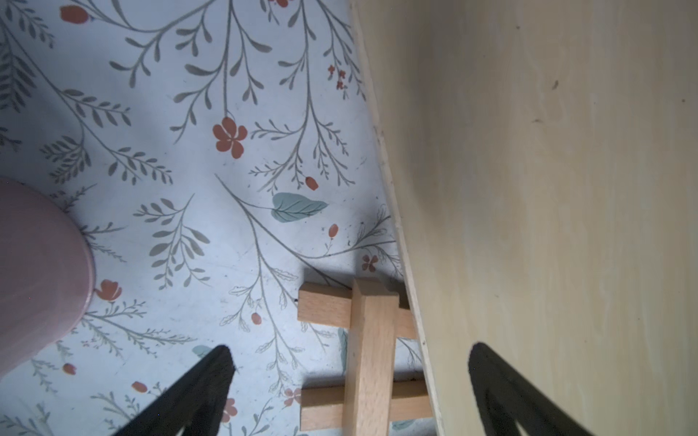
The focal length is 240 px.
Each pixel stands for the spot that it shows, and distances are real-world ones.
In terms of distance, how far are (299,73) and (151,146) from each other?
0.09 meters

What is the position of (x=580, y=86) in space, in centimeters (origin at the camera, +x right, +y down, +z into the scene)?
(13.3, -7.1, 14.1)

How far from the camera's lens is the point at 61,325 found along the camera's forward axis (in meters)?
0.13

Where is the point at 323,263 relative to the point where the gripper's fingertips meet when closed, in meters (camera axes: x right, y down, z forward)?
(-0.017, -0.023, 0.063)

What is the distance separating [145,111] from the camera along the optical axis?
12.5cm

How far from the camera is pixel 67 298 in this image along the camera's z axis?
12.3 centimetres

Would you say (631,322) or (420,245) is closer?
(420,245)

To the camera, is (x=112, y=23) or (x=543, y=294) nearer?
(x=112, y=23)

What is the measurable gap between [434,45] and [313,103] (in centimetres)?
7.1

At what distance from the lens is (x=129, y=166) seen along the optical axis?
128mm

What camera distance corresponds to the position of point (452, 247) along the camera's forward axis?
139 millimetres

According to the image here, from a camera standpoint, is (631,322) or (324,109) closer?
(324,109)

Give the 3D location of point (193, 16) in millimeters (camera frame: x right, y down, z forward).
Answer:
(-77, -94, 122)

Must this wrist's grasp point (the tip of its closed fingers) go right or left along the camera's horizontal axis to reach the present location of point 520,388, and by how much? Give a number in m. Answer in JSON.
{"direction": "right", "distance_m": 0.049}

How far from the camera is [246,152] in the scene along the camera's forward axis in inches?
5.42

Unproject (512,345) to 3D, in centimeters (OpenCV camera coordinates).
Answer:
(10.1, 7.4, 15.1)

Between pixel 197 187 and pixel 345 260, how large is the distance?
0.10 metres

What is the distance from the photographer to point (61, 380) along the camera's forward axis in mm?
139

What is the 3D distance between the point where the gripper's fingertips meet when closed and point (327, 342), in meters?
0.08

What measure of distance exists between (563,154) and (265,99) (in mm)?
174

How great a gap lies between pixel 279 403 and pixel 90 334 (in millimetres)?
119

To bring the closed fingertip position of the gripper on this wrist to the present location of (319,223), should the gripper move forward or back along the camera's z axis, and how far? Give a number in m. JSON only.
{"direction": "forward", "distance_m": 0.058}

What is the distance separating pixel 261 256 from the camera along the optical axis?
15.0cm

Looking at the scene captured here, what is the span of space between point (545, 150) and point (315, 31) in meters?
0.14

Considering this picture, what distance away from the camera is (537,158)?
0.14m
